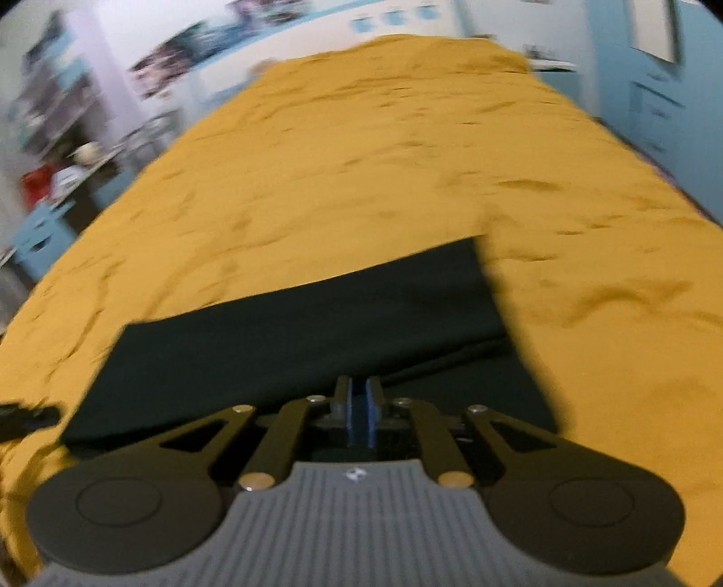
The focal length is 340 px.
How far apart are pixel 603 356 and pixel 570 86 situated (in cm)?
155.8

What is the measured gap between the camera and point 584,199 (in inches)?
11.92

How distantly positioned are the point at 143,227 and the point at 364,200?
613 mm

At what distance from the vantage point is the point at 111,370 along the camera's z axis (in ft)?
1.083

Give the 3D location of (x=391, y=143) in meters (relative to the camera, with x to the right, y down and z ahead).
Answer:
(0.059, -0.285, 0.561)

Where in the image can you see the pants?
[294,343]

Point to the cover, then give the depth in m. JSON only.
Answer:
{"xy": [407, 158], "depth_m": 0.491}

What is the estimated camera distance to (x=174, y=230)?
0.605m

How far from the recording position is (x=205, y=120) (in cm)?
115.6

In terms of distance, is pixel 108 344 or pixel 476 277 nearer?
pixel 476 277

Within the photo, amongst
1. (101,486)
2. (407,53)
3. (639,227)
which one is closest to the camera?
(101,486)

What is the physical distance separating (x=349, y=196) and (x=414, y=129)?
0.869ft

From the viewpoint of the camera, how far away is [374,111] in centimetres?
76.3

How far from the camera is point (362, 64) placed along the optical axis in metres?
1.063

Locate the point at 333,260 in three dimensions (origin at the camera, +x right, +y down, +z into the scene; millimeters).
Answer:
(-27, -44, 362)

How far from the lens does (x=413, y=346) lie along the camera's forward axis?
0.224 meters

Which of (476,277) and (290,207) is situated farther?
(290,207)

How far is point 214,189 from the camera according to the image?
71.0cm

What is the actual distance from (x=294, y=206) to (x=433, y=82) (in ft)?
2.455
